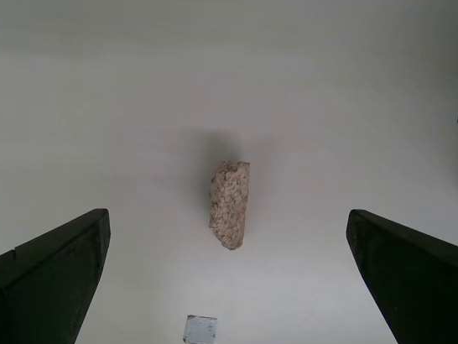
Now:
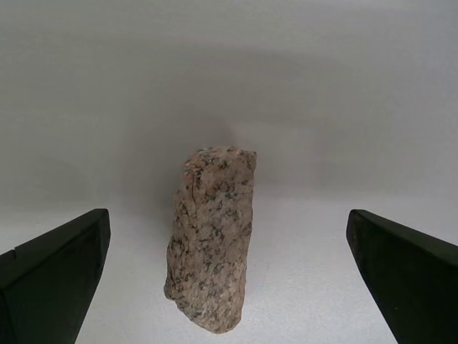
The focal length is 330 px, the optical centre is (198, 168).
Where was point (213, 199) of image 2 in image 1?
[231, 184]
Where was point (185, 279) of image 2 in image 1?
[219, 219]
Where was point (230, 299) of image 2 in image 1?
[237, 231]
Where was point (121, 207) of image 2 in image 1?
[181, 188]
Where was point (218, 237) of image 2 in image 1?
[233, 201]
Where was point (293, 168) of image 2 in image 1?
[269, 167]
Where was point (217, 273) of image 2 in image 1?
[232, 217]
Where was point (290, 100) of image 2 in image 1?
[268, 132]
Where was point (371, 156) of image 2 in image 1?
[311, 161]
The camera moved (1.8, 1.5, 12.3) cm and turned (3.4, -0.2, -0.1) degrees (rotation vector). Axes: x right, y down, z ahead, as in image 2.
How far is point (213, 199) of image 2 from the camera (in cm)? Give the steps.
Same point in image 1: (231, 184)
Lens distortion: small
Corrected for the turn = (231, 184) rotated by (-3.4, 0.2, 0.1) degrees = (232, 204)
Parallax in x = 232 - 213 = 19 px
Pixels from centre = 232 - 198 = 34 px
Depth = (focal length · move right - pixels from centre · move ahead) / parallax = (330 · 1.8 - 34 · 12.3) / 19 = (594 - 418.2) / 19 = 175.8 / 19 = 9.3 cm
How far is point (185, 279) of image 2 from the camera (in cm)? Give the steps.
Same point in image 1: (219, 219)
Lens distortion: small
Corrected for the turn = (219, 219) rotated by (-3.4, 0.2, 0.1) degrees = (220, 239)
Parallax in y = 239 - 279 = -40 px
Pixels from centre = 239 - 168 = 71 px
Depth = (focal length · move down - pixels from centre · move ahead) / parallax = (330 · 1.5 - 71 · 12.3) / (-40) = (495 - 873.3) / (-40) = -378.3 / (-40) = 9.5 cm
